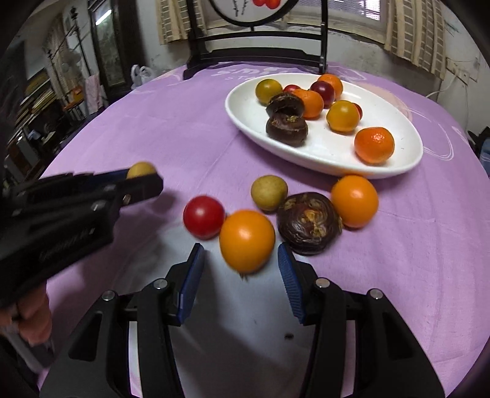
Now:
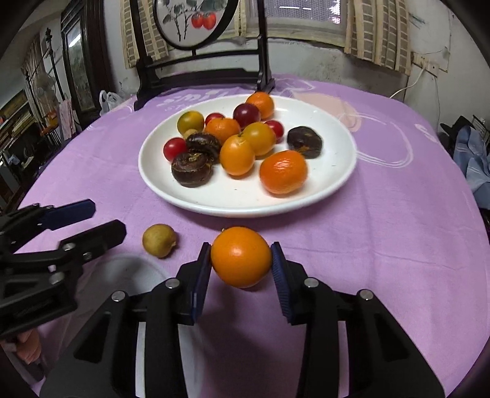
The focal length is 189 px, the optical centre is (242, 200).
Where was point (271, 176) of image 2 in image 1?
[368, 145]
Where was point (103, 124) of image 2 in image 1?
[150, 89]
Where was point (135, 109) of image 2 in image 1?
[185, 78]
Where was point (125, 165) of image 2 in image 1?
[194, 123]
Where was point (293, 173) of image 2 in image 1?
[387, 145]
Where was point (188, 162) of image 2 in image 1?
[288, 122]
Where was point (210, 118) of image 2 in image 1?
[289, 89]
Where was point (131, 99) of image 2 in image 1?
[177, 69]
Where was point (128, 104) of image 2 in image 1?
[175, 73]
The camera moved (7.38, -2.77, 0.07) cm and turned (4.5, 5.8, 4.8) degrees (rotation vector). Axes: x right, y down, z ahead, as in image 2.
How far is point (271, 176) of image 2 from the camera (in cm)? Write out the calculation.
Same point in image 1: (368, 145)
Lens distortion: too large to triangulate
Depth ≈ 15.4 cm
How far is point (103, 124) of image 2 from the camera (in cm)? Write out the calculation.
Same point in image 1: (150, 89)
Lens distortion: too large to triangulate
Depth ≈ 35.6 cm
